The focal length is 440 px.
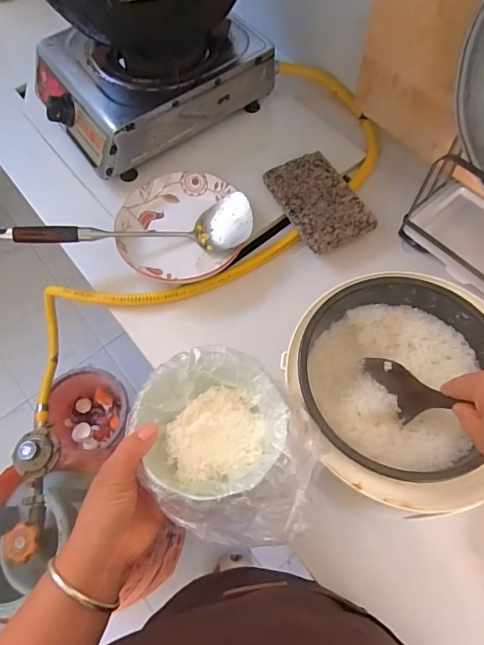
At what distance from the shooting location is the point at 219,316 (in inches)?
27.10

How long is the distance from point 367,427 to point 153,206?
1.632 feet

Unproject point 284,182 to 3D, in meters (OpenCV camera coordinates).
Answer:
(0.071, -0.233, 0.729)

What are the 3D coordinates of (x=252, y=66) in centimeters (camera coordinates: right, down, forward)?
(1.8, -44.8, 76.7)

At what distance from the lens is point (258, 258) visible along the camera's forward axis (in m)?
0.696

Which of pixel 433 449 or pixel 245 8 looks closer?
pixel 433 449

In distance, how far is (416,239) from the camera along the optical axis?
0.684 metres

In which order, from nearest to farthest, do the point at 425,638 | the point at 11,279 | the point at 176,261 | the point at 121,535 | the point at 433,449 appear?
the point at 121,535 < the point at 433,449 < the point at 425,638 < the point at 176,261 < the point at 11,279

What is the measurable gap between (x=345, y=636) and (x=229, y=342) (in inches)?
16.77

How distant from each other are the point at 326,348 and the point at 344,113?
1.730 feet

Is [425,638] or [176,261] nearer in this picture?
[425,638]

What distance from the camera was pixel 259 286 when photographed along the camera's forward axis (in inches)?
27.19

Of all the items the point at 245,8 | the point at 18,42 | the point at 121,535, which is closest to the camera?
the point at 121,535

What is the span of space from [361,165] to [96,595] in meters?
0.731

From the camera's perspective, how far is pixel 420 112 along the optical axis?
0.678 metres

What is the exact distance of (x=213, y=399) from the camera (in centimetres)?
44.1

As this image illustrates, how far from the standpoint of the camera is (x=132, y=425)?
1.306 ft

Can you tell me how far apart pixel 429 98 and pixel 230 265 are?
0.386 m

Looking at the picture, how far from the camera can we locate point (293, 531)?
0.350 metres

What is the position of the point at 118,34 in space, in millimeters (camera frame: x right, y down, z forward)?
(-217, -505, 769)

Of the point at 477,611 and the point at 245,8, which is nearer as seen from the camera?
the point at 477,611

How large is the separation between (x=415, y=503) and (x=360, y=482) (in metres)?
0.049

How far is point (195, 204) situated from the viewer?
738 mm
